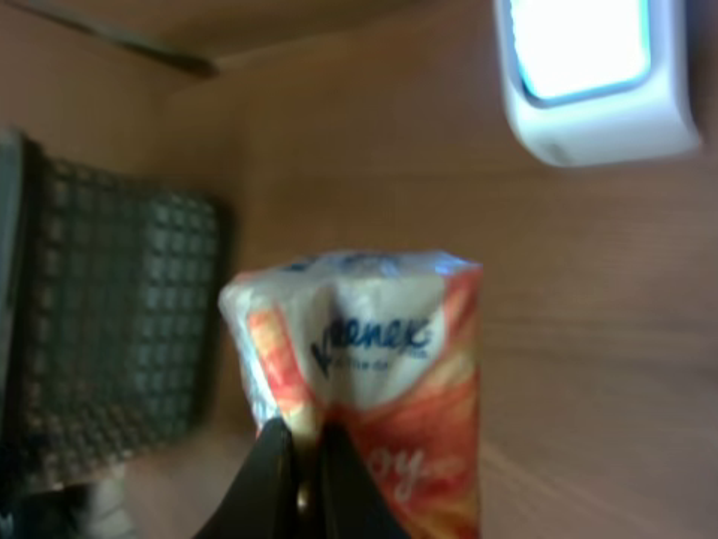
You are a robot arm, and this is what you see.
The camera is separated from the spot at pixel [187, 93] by 75.6 centimeters.
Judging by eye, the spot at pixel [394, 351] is 9.5 centimeters from the camera.
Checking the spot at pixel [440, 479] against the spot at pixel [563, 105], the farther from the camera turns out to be the spot at pixel [563, 105].
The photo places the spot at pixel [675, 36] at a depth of 26.0 centimeters.
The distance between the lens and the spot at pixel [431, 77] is 43.2 centimeters.
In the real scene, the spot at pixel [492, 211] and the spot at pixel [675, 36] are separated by 15.6 centimeters, point to point.
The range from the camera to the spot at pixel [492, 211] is 38.5 centimeters.
